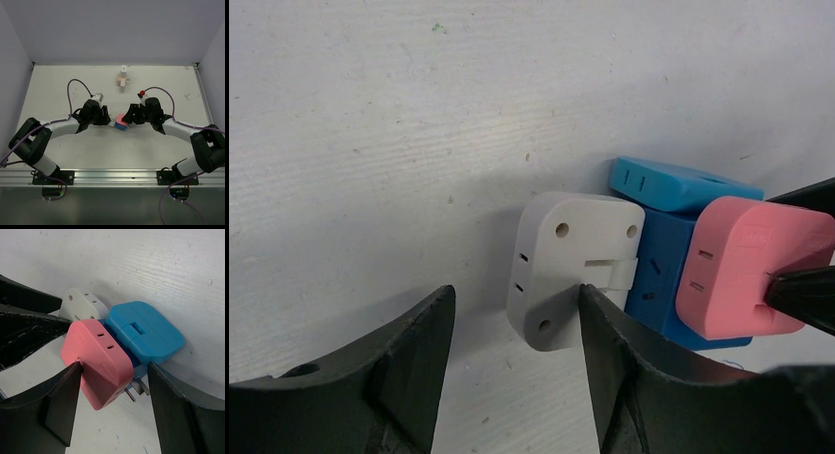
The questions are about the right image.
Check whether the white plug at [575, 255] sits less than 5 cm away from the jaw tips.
yes
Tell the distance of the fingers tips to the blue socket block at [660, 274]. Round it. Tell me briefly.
Measured at the fingertips, my distance to the blue socket block at [660, 274] is 2 in.
